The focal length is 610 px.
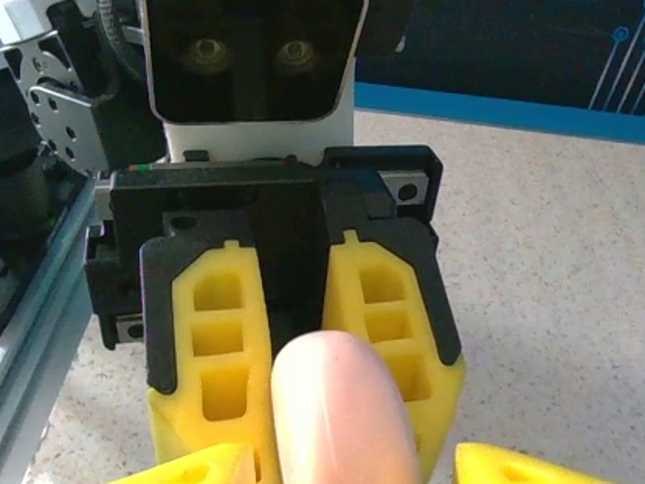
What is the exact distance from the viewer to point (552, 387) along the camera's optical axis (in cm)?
42.1

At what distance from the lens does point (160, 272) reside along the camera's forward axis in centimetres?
13.5

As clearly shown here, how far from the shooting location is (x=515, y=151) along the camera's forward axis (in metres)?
0.640

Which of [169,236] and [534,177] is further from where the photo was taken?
[534,177]

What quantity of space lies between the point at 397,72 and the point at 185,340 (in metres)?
0.656

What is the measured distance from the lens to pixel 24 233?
46.3cm

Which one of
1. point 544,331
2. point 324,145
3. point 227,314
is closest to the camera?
point 227,314

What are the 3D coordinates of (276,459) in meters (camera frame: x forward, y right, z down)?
(0.113, -0.009, 0.041)

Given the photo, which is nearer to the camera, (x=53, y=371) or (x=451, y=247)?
(x=53, y=371)

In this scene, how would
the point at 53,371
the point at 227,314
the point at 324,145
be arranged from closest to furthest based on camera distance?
the point at 227,314 < the point at 324,145 < the point at 53,371

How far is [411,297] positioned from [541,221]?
0.458 metres

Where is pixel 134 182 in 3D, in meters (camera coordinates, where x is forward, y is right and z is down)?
(0.152, -0.047, -0.015)

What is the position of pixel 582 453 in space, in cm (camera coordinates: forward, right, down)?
(38.5, 16.9, 13.8)

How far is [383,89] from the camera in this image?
0.741m

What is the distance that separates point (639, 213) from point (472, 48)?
0.882ft

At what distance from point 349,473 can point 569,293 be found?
1.473ft

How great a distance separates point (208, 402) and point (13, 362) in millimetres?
335

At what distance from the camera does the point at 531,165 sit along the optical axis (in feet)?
2.050

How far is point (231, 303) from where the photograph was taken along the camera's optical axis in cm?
13.8

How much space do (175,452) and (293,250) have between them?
0.071 metres

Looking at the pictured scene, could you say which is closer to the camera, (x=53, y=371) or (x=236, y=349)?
(x=236, y=349)

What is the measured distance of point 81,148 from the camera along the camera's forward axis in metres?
0.271

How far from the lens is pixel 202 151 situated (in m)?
0.167
